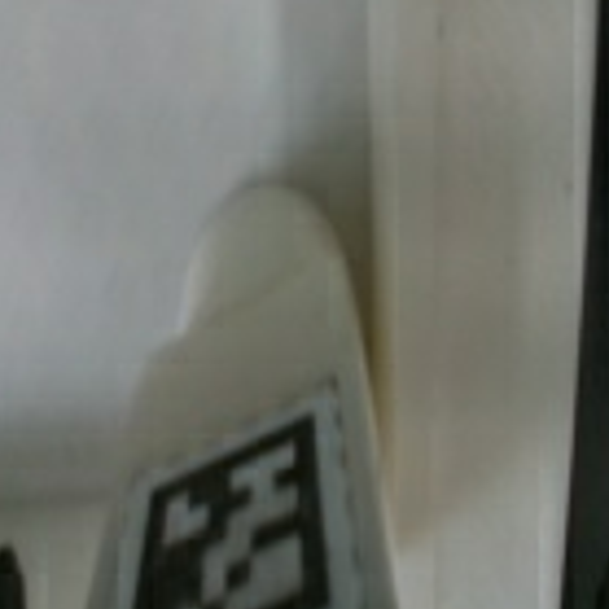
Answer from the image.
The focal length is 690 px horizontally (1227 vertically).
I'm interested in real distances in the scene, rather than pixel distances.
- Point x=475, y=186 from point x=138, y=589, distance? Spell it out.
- two inches
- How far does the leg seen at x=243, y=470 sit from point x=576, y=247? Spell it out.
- two inches
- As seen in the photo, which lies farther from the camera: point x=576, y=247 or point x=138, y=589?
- point x=576, y=247
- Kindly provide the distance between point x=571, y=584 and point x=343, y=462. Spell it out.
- four inches
